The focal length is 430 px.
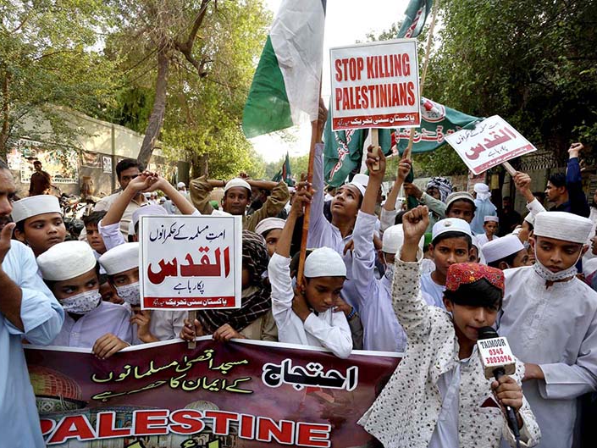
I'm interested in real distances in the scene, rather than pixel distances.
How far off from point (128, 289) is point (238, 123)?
1953 centimetres

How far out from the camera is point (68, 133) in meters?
11.7

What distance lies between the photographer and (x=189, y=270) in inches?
93.8

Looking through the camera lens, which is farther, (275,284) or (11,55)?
(11,55)

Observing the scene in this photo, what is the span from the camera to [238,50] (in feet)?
57.1

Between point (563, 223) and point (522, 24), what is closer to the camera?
point (563, 223)

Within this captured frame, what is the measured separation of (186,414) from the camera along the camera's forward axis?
2.44 meters

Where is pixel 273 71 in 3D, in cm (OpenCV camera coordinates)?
(-18, -106, 301)

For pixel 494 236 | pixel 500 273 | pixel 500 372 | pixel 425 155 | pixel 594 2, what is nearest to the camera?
pixel 500 372

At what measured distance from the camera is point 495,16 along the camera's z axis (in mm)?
9269

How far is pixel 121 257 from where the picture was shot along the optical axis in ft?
8.56

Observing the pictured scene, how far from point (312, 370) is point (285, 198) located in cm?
283

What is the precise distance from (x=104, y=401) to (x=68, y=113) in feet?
39.8

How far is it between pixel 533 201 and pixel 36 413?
11.8 feet

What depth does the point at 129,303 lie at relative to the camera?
8.83ft

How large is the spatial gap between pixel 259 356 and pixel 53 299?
3.58 feet

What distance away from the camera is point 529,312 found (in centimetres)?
225

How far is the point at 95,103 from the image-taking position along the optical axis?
12.0m

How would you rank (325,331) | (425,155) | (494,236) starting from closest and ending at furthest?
1. (325,331)
2. (494,236)
3. (425,155)

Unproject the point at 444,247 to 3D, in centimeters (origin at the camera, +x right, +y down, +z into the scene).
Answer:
(92, 15, 267)

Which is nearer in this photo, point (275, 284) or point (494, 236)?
point (275, 284)

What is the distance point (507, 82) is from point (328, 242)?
9.08 metres

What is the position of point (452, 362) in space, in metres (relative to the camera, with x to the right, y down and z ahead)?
(0.70, 0.63, 1.94)
